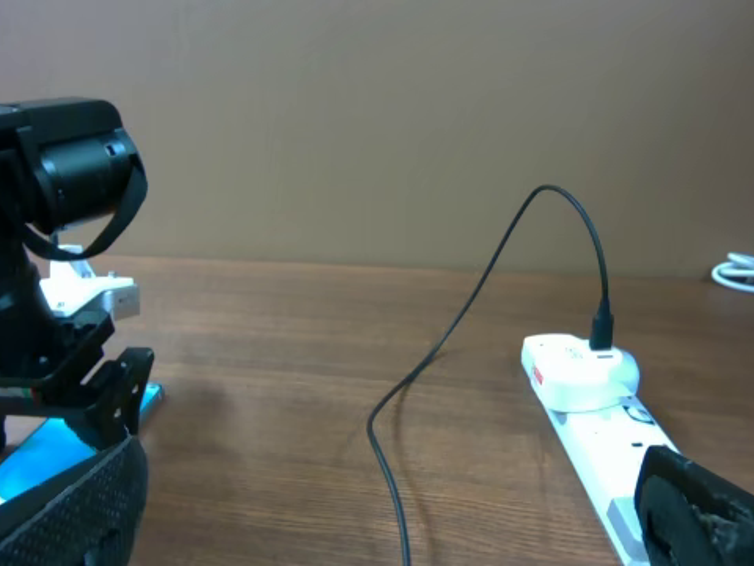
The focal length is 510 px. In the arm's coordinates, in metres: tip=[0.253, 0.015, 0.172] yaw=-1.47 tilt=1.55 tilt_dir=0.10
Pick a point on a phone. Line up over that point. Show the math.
Phone: at (22, 463)
Where the gripper would land: below the image
Offset right in the image ≈ -0.245 m
Offset up in the image ≈ 0.179 m
Image right, in the arm's axes = (cos(yaw), sin(yaw)) = (cos(-1.47), sin(-1.47)) = (0.101, -0.995)
Image up, in the arm's axes = (-sin(yaw), cos(yaw)) = (0.995, 0.101)
Move = offset right × image right + offset up × image up = -0.245 × (0.101, -0.995) + 0.179 × (0.995, 0.101) = (0.153, 0.262) m
New position = tip + move = (0.253, 0.015) + (0.153, 0.262) = (0.406, 0.277) m
Distance to move = √(0.153² + 0.262²) = 0.303 m
Lined up before moving (within 0.02 m)? 0.303 ≥ 0.02, so no
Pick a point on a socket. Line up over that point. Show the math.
Socket: at (602, 411)
Where the gripper would land: below the image
Offset right in the image ≈ 0.145 m
Offset up in the image ≈ 0.208 m
Image right, in the arm's axes = (cos(yaw), sin(yaw)) = (cos(-1.47), sin(-1.47)) = (0.101, -0.995)
Image up, in the arm's axes = (-sin(yaw), cos(yaw)) = (0.995, 0.101)
Move = offset right × image right + offset up × image up = 0.145 × (0.101, -0.995) + 0.208 × (0.995, 0.101) = (0.222, -0.123) m
New position = tip + move = (0.253, 0.015) + (0.222, -0.123) = (0.475, -0.108) m
Distance to move = √(0.222² + (-0.123)²) = 0.254 m
Lined up before moving (within 0.02 m)? 0.254 ≥ 0.02, so no
